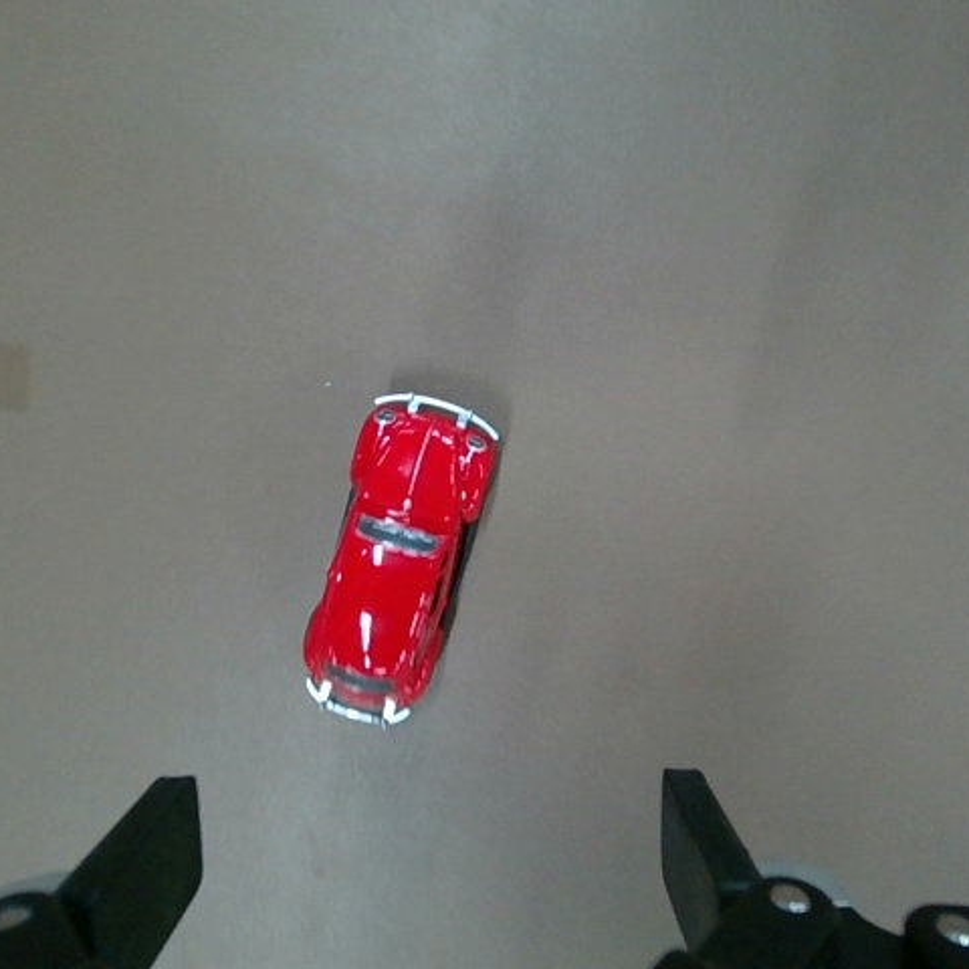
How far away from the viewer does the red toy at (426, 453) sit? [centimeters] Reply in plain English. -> The range from the camera to the red toy at (426, 453) is 25.5cm.
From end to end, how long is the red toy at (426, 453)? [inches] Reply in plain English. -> The span of the red toy at (426, 453) along its longest direction is 4.6in.
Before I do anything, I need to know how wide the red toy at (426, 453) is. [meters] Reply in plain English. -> The width of the red toy at (426, 453) is 0.042m.
